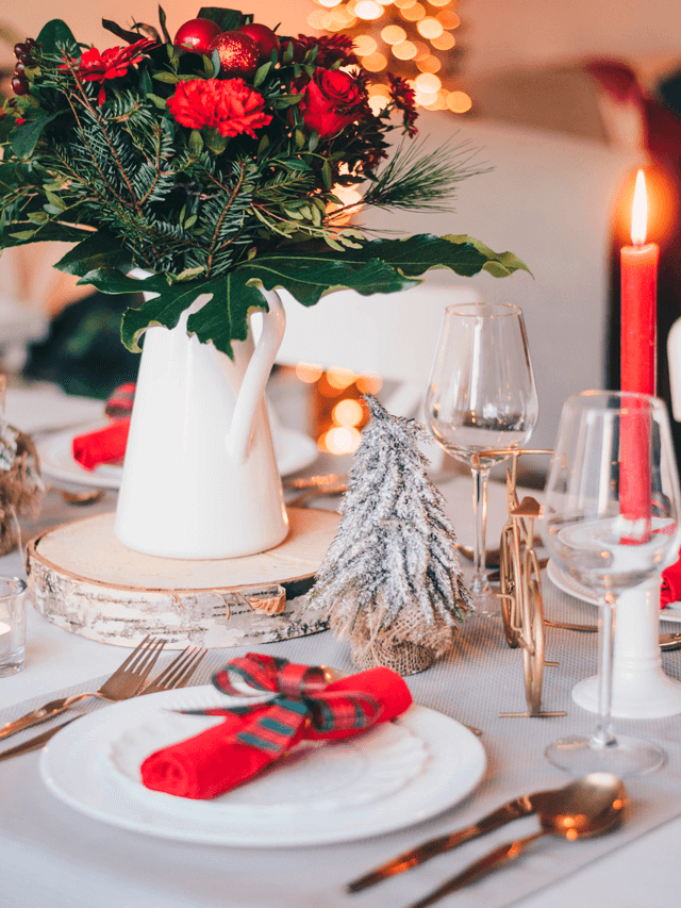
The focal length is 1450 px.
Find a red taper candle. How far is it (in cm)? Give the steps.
Location: (638, 362)
Edge pixels: (635, 541), (642, 170)
Apparent size = √((642 - 635)² + (541 - 170)²) = 371 px
Real size ≈ 23.8 cm
Depth = focal length · real size / apparent size = 1450 · 23.8 / 371 = 93.0 cm
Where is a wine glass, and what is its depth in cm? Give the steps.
Location: (481, 405)
Edge pixels: (481, 613), (483, 302)
Apparent size = √((483 - 481)² + (613 - 302)²) = 311 px
Real size ≈ 23.7 cm
Depth = focal length · real size / apparent size = 1450 · 23.7 / 311 = 110.5 cm
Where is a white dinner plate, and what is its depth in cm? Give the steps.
Location: (286, 816)
Edge pixels: (40, 772), (478, 781)
Apparent size = √((478 - 40)² + (781 - 772)²) = 438 px
Real size ≈ 25.3 cm
Depth = focal length · real size / apparent size = 1450 · 25.3 / 438 = 83.8 cm
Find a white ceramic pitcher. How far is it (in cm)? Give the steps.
Location: (202, 446)
Edge pixels: (192, 557), (209, 297)
Apparent size = √((209 - 192)² + (557 - 297)²) = 261 px
Real size ≈ 20.6 cm
Depth = focal length · real size / apparent size = 1450 · 20.6 / 261 = 114.4 cm
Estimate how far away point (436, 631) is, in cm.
100.9
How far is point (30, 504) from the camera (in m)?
1.279
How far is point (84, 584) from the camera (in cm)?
109.6
